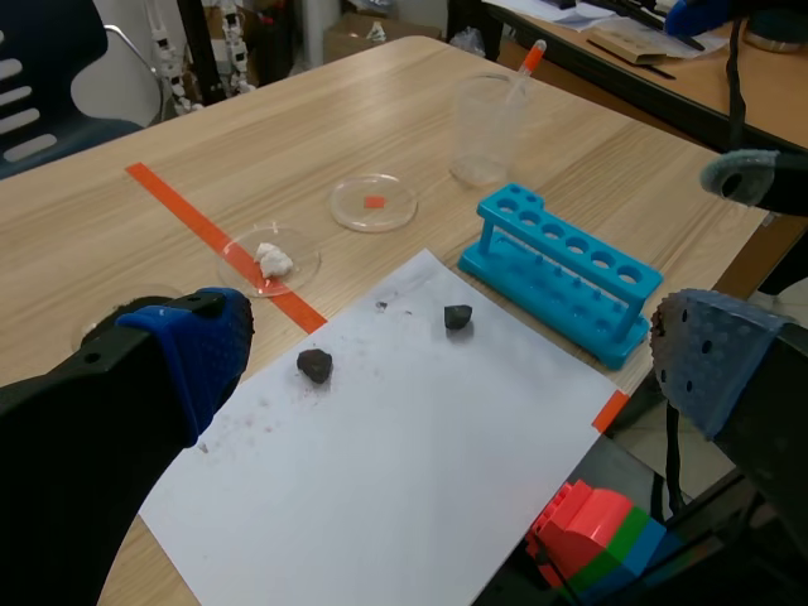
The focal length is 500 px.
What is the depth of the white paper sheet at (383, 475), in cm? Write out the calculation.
True size: about 21.1 cm
Edge pixels: (253, 376), (500, 565)
Size in pixels = sqrt((500 - 253)^2 + (565 - 376)^2) = 311 px
Distance = focal length * true size / size in pixels = 500 * 21.1 / 311 = 33.9 cm
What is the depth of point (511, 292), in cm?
42.7
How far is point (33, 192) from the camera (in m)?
0.503
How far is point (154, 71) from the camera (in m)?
1.826
